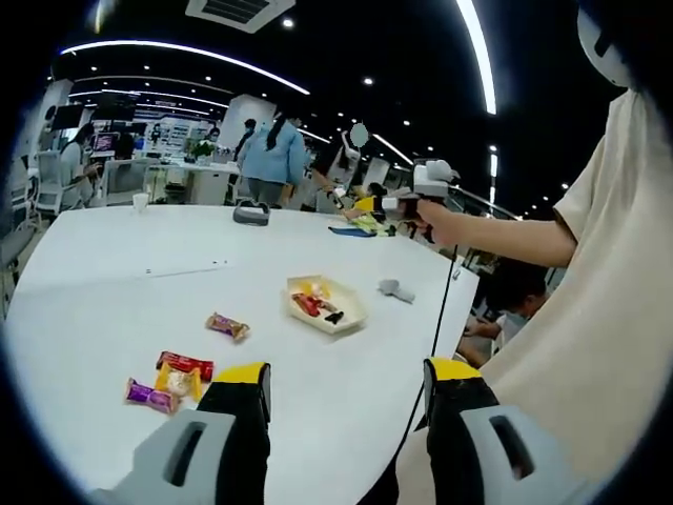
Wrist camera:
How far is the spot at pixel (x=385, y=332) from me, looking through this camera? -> It's roughly 20.7 in from the lens.
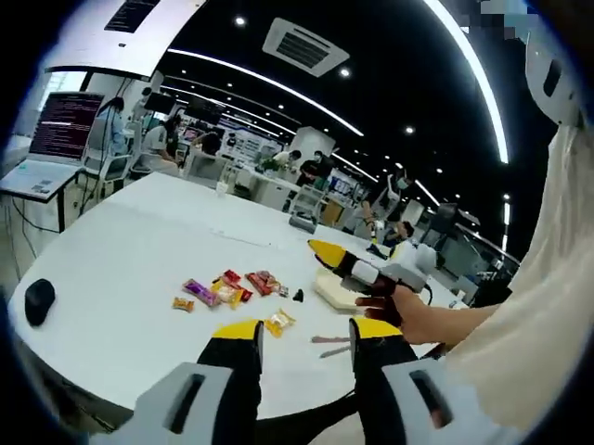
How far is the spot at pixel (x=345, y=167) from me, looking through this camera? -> It's roughly 234.2 in from the lens.
